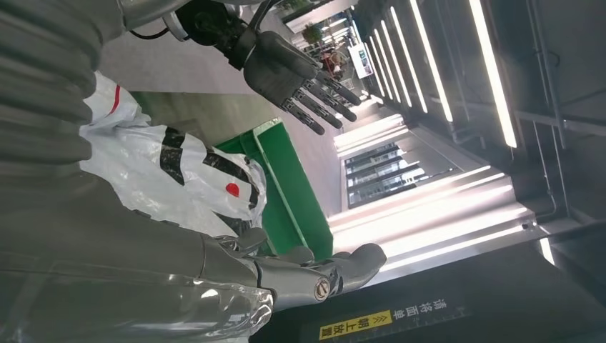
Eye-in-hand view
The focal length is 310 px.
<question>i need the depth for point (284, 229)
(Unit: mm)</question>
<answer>580 mm</answer>
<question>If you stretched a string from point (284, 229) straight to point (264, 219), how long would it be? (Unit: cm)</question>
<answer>4.1 cm</answer>
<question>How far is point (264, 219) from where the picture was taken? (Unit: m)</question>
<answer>0.580 m</answer>
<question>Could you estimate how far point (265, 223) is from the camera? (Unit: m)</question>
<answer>0.581 m</answer>
